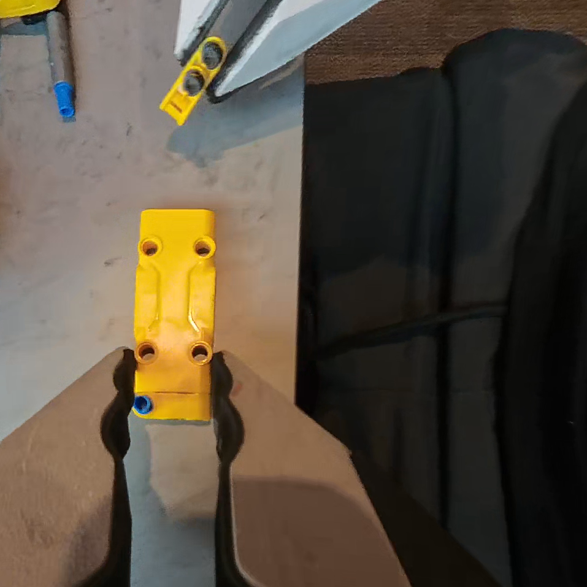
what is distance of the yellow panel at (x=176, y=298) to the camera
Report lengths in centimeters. 14.8
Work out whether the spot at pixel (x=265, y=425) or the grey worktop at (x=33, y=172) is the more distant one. grey worktop at (x=33, y=172)
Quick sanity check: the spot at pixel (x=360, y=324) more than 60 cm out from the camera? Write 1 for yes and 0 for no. 0
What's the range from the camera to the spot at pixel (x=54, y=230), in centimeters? 15.5
